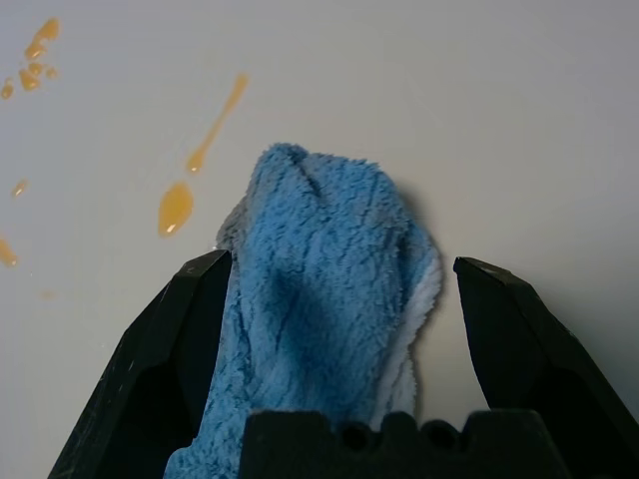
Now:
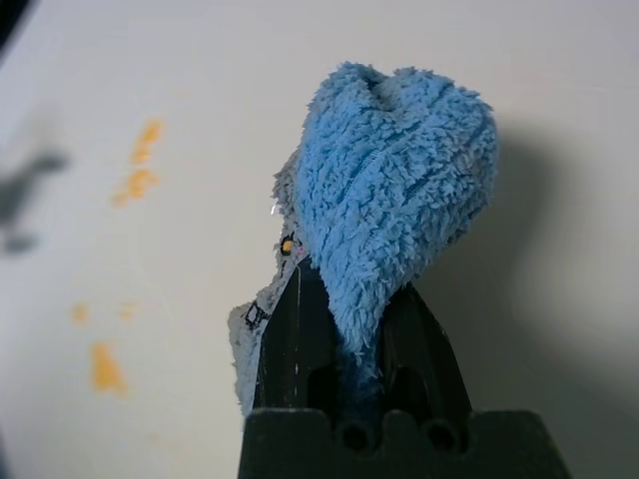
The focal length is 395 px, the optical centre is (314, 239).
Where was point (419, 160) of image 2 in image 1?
moved
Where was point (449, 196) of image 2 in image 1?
moved
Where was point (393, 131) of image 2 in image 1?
moved
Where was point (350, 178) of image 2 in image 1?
moved
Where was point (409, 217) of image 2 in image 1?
moved
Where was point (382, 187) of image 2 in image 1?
moved
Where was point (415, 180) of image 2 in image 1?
moved
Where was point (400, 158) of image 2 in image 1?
moved
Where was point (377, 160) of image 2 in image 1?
moved
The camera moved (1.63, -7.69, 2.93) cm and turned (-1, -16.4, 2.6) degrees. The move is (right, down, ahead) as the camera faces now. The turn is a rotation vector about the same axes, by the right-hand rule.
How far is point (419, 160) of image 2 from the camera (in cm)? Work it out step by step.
Match in image 1: it moved, so can't triangulate
Depth by eye ~ 8.9 cm
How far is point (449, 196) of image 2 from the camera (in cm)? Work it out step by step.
Match in image 1: it moved, so can't triangulate
Depth by eye ~ 9.0 cm
